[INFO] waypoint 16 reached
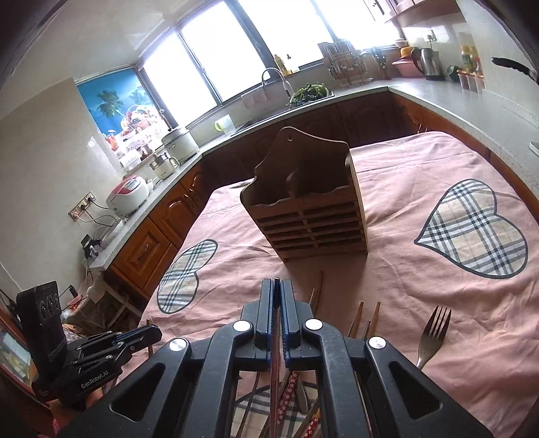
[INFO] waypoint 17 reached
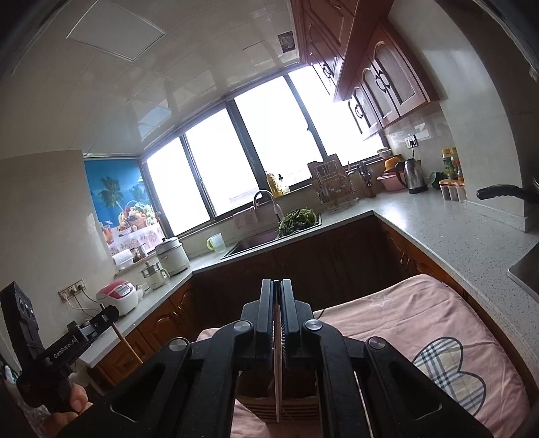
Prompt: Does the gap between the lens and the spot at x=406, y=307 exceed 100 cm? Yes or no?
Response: No.

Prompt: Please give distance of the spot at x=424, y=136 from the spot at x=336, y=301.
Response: About 134.1 cm.

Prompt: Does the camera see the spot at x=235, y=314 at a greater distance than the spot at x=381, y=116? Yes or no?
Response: Yes.

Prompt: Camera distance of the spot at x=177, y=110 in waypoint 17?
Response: About 170.1 cm.

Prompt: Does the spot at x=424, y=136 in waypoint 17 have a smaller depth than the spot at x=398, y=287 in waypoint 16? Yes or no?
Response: No.

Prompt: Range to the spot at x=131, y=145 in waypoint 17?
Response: About 183.6 cm.

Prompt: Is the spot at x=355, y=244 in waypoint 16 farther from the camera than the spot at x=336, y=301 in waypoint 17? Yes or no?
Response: No.

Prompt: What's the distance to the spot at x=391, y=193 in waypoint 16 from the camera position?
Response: About 33.5 cm.

